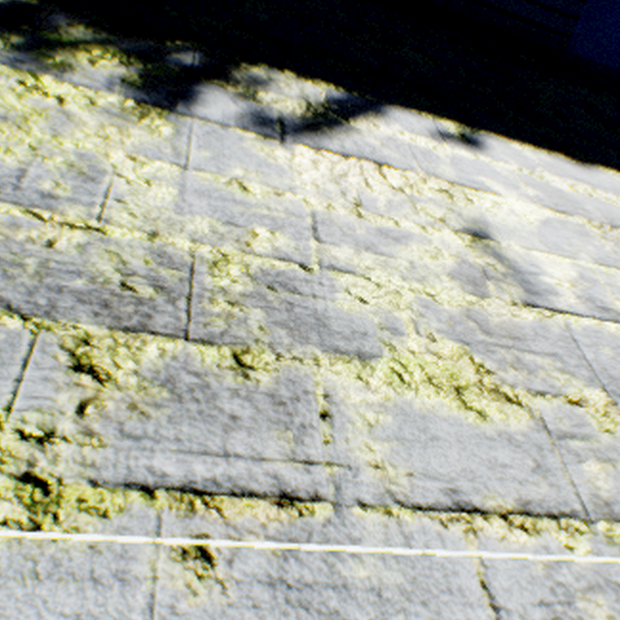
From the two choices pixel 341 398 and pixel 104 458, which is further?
pixel 341 398

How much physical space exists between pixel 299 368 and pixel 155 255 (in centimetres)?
47

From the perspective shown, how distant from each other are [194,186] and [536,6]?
16.2 feet

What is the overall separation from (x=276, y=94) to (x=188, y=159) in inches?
32.5

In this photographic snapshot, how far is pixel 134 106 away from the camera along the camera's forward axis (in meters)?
2.11

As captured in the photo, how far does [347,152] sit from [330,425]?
55.0 inches

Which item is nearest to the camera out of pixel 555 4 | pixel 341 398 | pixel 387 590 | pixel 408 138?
pixel 387 590

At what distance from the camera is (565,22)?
5498 mm

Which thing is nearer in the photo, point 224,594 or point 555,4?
point 224,594

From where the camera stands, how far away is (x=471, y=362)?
1598 mm

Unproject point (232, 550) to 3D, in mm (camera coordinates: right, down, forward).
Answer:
(-122, 390, 1025)

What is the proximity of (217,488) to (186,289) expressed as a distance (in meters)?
0.54

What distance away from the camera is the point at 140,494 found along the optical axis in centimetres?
105

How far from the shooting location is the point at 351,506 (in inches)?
45.4

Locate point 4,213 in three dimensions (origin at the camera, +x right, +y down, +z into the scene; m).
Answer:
(-0.71, -0.23, 1.49)

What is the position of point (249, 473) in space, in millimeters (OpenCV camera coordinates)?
(-106, 298, 1144)

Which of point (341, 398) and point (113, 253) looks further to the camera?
point (113, 253)

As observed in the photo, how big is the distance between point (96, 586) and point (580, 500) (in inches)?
39.4

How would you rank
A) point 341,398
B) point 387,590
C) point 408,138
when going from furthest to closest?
point 408,138, point 341,398, point 387,590

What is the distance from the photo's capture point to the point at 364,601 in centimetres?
102

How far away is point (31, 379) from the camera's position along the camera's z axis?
1.16m

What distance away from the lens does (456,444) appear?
53.3 inches

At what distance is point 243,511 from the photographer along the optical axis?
108 cm
